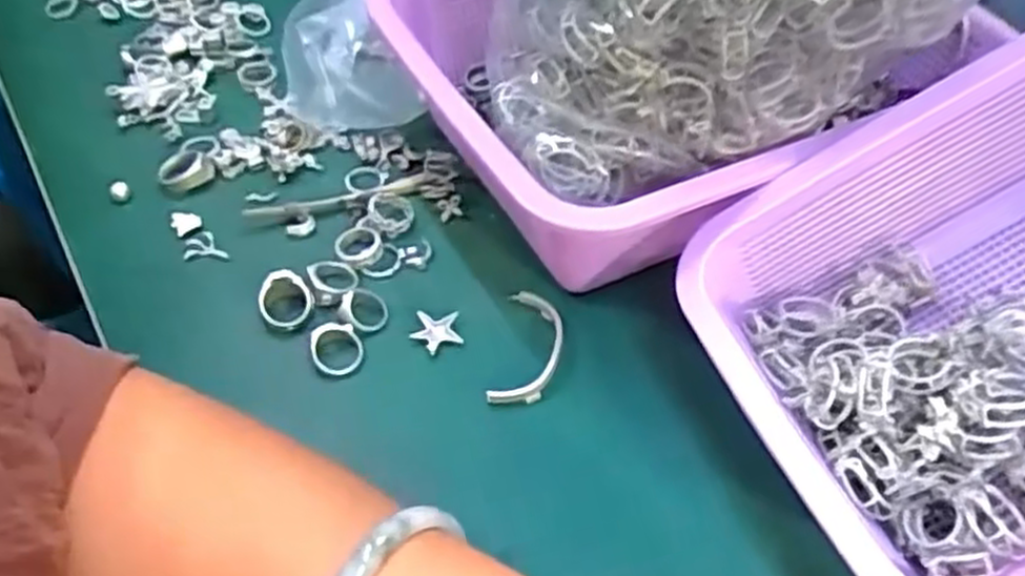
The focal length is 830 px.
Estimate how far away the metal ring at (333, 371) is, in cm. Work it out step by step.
Edge pixels: (309, 349), (364, 349)
Real size ≈ 2.5 cm
Size in pixels = 364 − 309 = 55 px
Distance = focal length × real size ÷ size in pixels = 830 × 2.5 ÷ 55 = 37.7 cm
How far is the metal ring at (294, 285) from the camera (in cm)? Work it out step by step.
Edge pixels: (285, 268), (285, 331)
Real size ≈ 3.0 cm
Size in pixels = 331 − 268 = 63 px
Distance = focal length × real size ÷ size in pixels = 830 × 3.0 ÷ 63 = 39.5 cm
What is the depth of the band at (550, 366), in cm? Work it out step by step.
Edge pixels: (532, 292), (504, 406)
Real size ≈ 5.4 cm
Size in pixels = √((532 − 504)² + (406 − 292)²) = 117 px
Distance = focal length × real size ÷ size in pixels = 830 × 5.4 ÷ 117 = 38.3 cm
